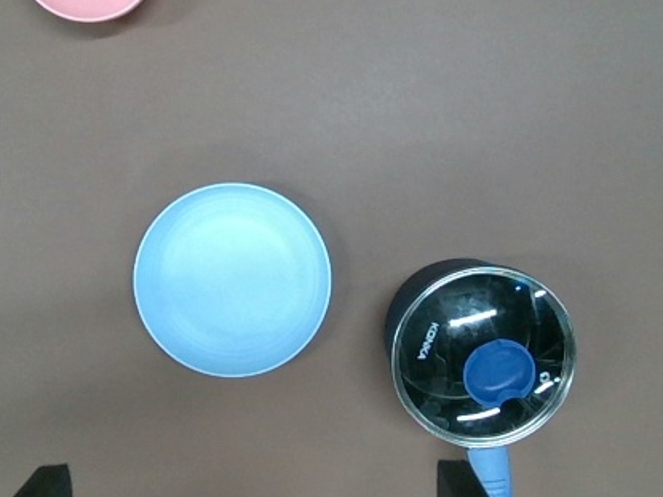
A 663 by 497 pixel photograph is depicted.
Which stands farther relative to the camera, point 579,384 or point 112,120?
point 579,384

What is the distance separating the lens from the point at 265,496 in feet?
2.201

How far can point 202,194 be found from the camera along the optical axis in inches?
24.29

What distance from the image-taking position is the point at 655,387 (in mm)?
681

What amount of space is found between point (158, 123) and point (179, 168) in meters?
0.050

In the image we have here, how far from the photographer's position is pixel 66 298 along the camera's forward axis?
0.634m

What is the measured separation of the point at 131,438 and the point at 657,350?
22.50 inches

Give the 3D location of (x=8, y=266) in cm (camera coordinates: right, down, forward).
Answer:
(-33.8, 1.8, 62.6)

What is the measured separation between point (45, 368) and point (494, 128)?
532 millimetres

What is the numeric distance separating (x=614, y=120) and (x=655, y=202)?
0.096 m

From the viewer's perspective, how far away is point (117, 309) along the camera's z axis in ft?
2.097

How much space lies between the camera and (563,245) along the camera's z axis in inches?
25.89

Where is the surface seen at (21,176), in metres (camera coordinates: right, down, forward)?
(-0.320, -0.074, 0.618)

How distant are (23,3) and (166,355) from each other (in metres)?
0.386

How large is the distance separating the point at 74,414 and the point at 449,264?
427mm

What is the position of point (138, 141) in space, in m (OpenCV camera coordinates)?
(-0.198, -0.110, 0.621)

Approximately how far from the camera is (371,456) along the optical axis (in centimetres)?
67.3

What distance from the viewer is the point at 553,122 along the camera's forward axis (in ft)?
2.106

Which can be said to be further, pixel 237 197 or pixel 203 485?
pixel 203 485

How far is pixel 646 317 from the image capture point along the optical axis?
2.203 ft

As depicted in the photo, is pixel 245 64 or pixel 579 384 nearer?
pixel 245 64
